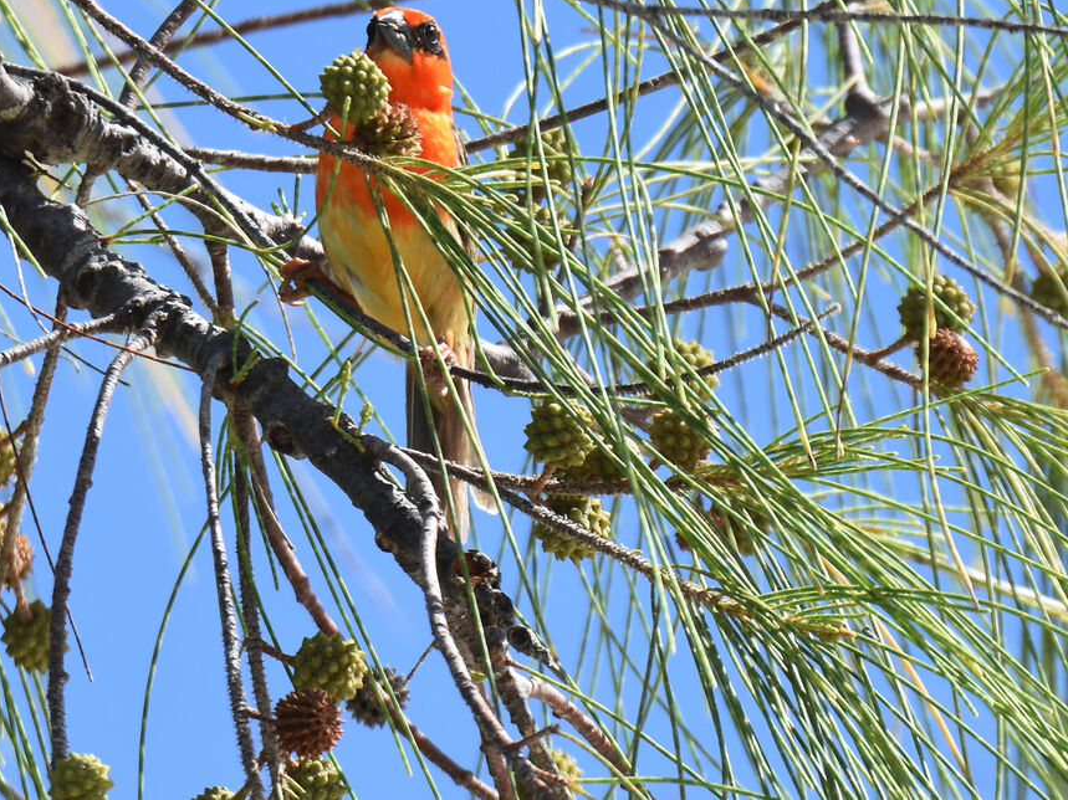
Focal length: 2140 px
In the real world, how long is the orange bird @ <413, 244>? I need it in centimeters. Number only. 12.3
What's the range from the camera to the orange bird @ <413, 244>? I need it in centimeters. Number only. 49.2
